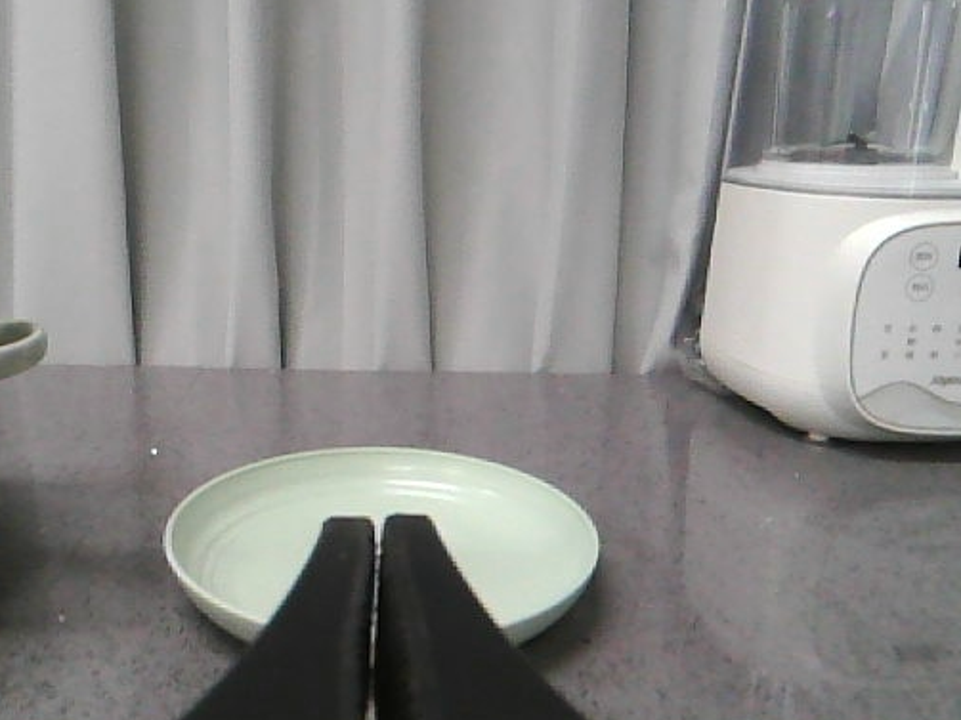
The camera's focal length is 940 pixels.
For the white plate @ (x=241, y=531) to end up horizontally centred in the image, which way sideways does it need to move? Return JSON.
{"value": "right"}
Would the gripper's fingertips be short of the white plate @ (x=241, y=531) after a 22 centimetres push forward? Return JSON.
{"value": true}
